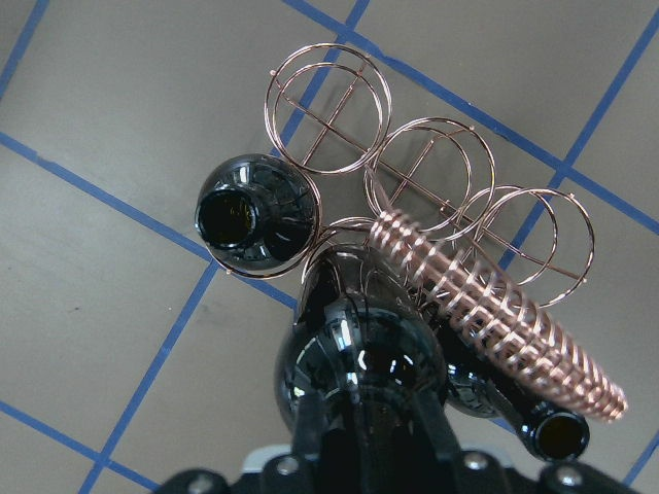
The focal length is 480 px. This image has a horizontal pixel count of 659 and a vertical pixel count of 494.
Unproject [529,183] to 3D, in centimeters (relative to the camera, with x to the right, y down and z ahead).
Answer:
(17.9, -5.6, 43.9)

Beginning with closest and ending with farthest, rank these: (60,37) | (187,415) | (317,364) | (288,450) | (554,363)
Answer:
(288,450) → (317,364) → (554,363) → (60,37) → (187,415)

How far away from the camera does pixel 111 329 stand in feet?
1.508

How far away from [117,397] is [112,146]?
244 millimetres

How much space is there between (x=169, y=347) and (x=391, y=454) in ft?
1.259

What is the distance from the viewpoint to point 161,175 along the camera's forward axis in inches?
17.26

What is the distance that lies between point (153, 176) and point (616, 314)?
45.7 centimetres

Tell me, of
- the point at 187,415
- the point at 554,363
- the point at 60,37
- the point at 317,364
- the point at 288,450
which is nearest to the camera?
the point at 288,450

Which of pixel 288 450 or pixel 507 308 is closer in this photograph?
pixel 288 450

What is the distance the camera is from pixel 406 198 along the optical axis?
0.439 m

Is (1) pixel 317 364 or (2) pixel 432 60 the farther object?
(2) pixel 432 60

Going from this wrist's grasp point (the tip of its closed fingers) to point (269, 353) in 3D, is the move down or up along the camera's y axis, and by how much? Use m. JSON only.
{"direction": "down", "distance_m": 0.047}

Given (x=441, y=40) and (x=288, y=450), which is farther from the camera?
(x=441, y=40)

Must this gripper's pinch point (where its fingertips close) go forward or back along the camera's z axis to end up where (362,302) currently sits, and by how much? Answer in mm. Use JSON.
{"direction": "forward", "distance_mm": 33}

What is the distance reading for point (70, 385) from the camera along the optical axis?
1.535ft

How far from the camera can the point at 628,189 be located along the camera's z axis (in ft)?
1.442

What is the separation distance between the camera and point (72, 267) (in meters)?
0.450

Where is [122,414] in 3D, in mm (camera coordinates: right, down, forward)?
(-212, 170, 472)

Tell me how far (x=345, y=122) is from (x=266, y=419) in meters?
0.298

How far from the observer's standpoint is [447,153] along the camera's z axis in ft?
1.425

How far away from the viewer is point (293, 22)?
16.50 inches

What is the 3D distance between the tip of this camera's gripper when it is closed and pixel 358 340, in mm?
30

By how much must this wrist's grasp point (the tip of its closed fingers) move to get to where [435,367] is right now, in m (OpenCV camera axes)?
(0.027, -0.012, 0.023)

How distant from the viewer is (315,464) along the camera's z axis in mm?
117

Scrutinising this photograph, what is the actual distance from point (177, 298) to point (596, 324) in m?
0.404

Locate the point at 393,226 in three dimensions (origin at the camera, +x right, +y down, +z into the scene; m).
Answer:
(0.032, -0.009, 0.261)

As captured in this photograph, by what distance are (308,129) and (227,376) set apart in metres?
0.250
